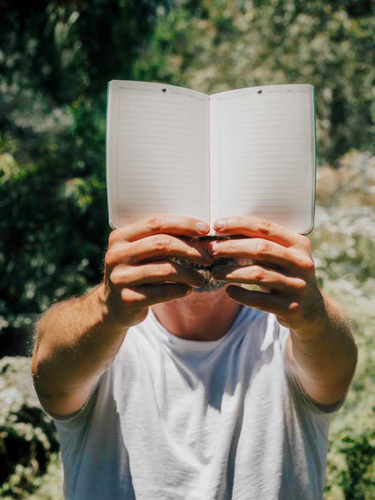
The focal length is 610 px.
(1) Is the open notebook out past 100 centimetres from the camera?
Solution: No.
(2) For this image, determine the depth of the point at (43, 393). Measure in centimetres. Tell me briefly.
Solution: The point at (43, 393) lies at roughly 65.1 centimetres from the camera.
(3) What distance is there between the open notebook at (211, 153) and the point at (43, 393) in centimetres? Tell me briefly.
Solution: Straight-line distance, the open notebook at (211, 153) to the point at (43, 393): 31.0 centimetres.
(4) distance from the point at (222, 121) to the point at (304, 270) in centimetres? Tell me briefly.
Solution: From the point at (222, 121) to the point at (304, 270) it is 16.0 centimetres.
